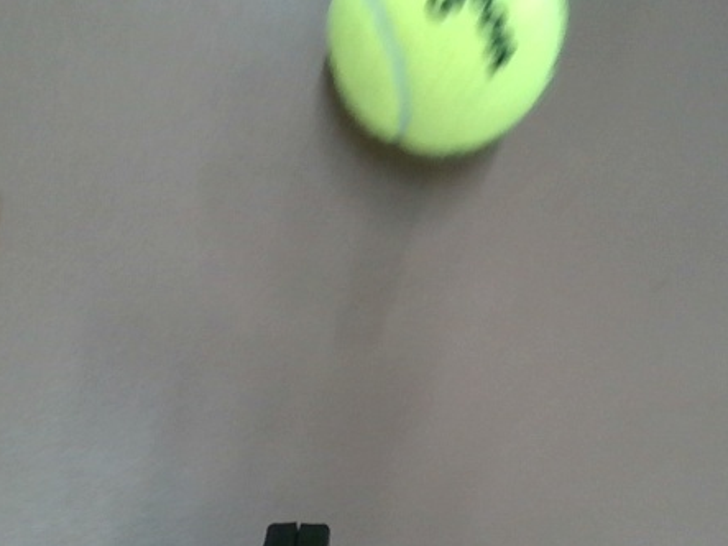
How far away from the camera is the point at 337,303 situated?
0.235 metres

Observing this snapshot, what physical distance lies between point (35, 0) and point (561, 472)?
25.8 cm

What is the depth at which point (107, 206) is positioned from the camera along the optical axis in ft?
0.712

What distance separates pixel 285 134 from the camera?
0.224m

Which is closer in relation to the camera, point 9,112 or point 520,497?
point 9,112

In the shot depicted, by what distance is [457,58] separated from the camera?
176 mm

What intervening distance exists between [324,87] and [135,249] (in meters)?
0.086

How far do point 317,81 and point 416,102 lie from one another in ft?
0.174

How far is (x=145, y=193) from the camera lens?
21.9 centimetres

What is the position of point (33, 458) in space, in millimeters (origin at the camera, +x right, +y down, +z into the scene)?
(-121, 68, 223)

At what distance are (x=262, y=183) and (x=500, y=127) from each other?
0.273 ft

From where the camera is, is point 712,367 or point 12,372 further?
point 712,367

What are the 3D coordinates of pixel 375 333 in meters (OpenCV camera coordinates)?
(0.004, 0.023, 0.239)

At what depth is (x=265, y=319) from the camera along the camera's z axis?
0.231m

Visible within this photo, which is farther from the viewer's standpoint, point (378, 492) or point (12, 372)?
point (378, 492)

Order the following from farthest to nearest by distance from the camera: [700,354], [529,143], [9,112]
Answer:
[700,354] → [529,143] → [9,112]

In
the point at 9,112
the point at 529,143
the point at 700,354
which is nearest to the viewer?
the point at 9,112

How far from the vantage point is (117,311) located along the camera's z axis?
222 mm

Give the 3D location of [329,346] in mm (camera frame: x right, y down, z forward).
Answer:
(-13, 27, 237)

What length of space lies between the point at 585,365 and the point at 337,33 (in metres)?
0.158

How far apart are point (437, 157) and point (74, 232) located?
0.130 meters

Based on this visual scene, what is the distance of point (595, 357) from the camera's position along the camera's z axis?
0.256 meters

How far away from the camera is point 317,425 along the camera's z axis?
240 mm
